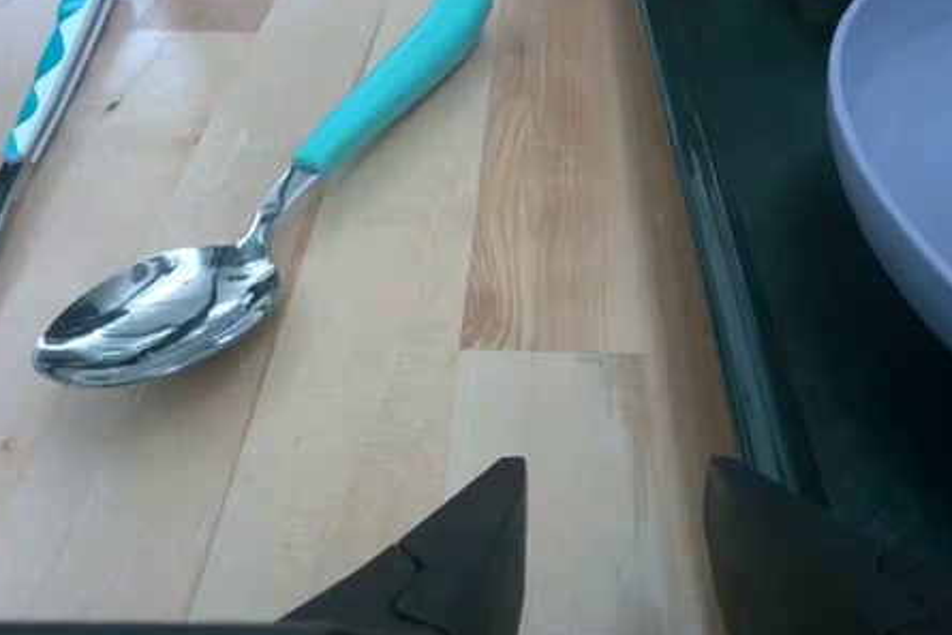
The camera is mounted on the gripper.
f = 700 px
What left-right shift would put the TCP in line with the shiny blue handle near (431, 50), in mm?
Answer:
Roughly 50 mm to the left for the shiny blue handle near (431, 50).
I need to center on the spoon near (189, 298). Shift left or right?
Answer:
Pretty sure it's left.
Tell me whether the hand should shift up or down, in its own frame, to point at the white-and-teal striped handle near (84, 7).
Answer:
In the end effector's frame, the vertical direction toward the white-and-teal striped handle near (84, 7) is up.
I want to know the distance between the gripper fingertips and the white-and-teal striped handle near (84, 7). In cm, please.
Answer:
About 26 cm.
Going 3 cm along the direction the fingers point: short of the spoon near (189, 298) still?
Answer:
Yes
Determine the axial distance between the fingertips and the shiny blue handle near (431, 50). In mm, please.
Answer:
About 155 mm along the axis.
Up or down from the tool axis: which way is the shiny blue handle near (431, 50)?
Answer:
In gripper coordinates, the vertical direction toward the shiny blue handle near (431, 50) is up.
